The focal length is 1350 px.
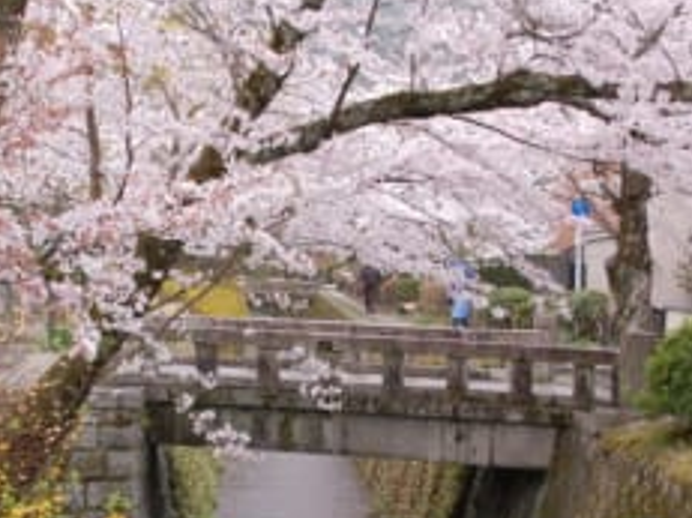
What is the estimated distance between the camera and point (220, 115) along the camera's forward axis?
11.2 metres

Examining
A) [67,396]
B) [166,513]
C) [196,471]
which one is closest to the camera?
[67,396]

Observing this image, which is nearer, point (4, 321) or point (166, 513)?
point (4, 321)

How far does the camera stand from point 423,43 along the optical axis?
417 inches

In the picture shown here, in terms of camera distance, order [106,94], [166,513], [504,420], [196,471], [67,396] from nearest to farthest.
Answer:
[67,396]
[106,94]
[504,420]
[166,513]
[196,471]

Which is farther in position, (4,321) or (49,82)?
(4,321)

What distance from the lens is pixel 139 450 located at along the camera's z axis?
15.8m

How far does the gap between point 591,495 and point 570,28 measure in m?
5.36

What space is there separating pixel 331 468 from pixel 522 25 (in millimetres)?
21608

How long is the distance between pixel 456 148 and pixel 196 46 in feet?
8.96

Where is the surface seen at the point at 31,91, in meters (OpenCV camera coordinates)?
(-2.27, -1.21, 9.72)

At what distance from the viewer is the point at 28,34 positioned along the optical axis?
1016 centimetres

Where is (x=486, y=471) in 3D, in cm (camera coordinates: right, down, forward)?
(189, 287, 1823)

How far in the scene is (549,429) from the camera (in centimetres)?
1567

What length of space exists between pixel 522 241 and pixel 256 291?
11014 mm

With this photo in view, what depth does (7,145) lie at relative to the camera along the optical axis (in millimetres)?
10292

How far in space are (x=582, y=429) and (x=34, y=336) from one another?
283 inches

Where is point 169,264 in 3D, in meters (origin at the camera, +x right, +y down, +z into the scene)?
(-1.33, 0.05, 10.10)

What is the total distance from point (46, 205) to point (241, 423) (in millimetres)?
3989

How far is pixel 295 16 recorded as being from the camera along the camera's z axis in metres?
9.11

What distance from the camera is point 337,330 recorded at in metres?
16.4

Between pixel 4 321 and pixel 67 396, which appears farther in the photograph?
pixel 4 321

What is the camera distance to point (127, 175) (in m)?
11.4
